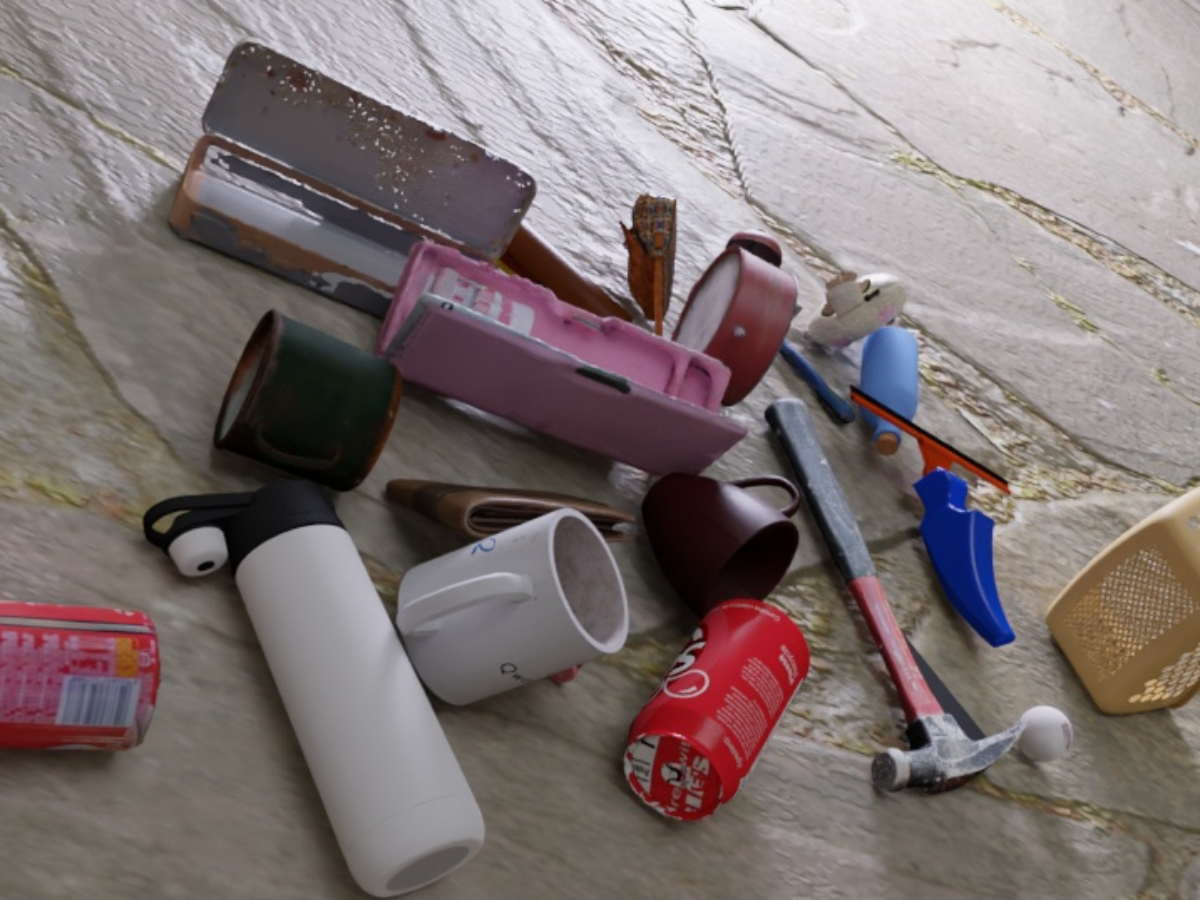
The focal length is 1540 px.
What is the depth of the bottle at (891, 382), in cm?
125.9
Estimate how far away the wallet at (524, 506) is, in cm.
92.3
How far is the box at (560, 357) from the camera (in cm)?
98.9
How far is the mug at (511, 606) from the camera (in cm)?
82.9
